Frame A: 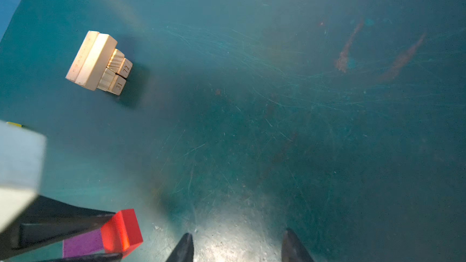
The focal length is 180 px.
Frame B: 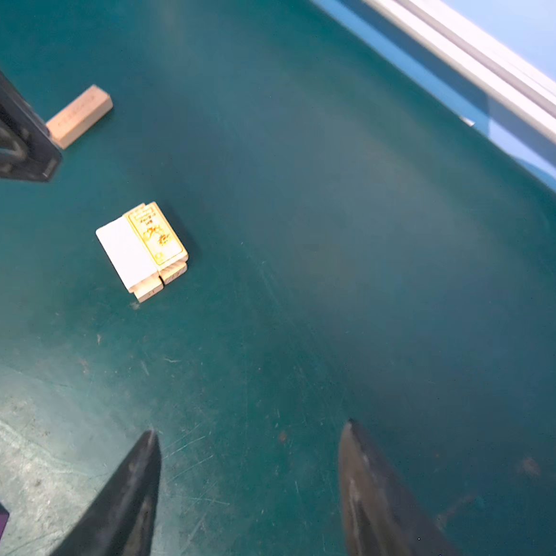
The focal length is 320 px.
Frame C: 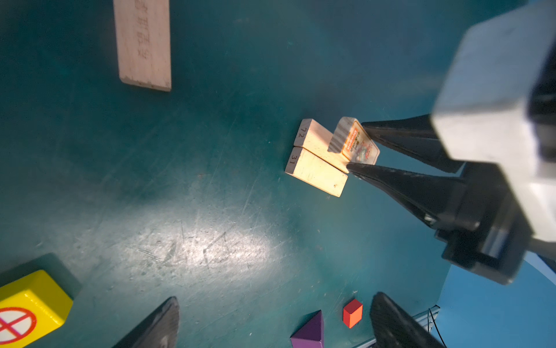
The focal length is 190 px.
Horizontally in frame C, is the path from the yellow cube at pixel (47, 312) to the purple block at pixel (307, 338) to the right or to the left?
right
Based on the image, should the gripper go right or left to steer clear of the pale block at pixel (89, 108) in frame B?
right
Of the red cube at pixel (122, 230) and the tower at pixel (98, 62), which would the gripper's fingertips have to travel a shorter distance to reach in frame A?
red cube
